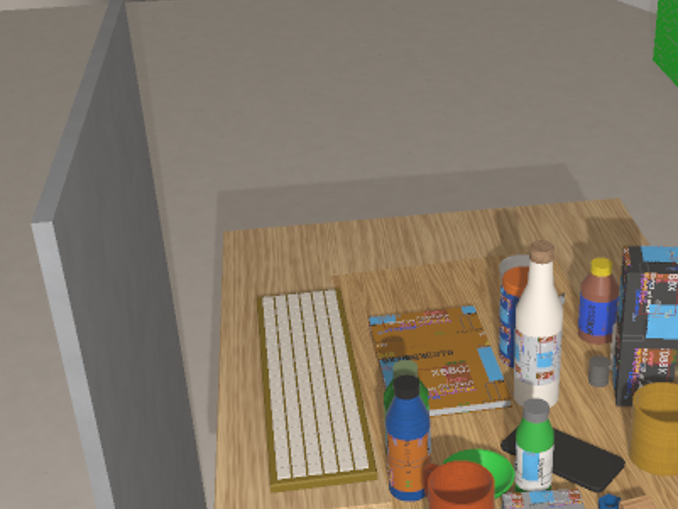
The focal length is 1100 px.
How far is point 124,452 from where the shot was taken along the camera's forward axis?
1.347 metres

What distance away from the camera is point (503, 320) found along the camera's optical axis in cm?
148.5

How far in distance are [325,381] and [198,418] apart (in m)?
1.235

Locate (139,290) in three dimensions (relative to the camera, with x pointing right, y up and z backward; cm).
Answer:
(-28.5, -5.1, -159.4)

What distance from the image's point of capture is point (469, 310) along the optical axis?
162.5 cm

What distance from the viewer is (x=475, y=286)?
170.6 centimetres

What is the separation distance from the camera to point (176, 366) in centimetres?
195.0

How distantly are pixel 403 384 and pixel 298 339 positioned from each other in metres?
0.366

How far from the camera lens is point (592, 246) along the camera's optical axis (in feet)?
5.887

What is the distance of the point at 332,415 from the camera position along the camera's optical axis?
1.422 m

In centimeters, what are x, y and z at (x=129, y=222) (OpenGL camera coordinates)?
(-29.3, 4.5, -155.7)

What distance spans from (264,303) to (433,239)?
33.8 cm

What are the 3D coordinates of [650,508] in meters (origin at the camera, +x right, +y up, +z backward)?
(0.350, -0.286, -1.215)

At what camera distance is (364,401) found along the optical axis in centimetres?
147.1

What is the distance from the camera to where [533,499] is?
4.087ft

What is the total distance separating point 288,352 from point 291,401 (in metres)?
0.114
